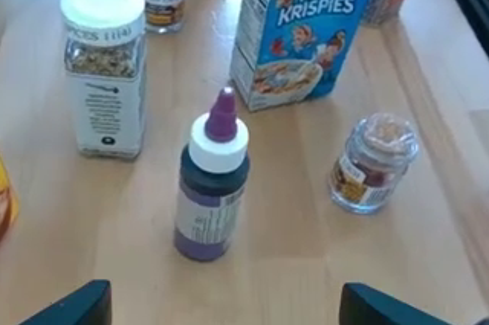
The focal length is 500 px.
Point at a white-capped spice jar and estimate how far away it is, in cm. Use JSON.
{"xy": [106, 66], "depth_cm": 27.8}
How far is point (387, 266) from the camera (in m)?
0.311
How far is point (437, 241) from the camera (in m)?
0.324
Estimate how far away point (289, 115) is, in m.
0.381
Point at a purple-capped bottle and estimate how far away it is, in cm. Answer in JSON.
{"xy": [213, 189], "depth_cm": 24.4}
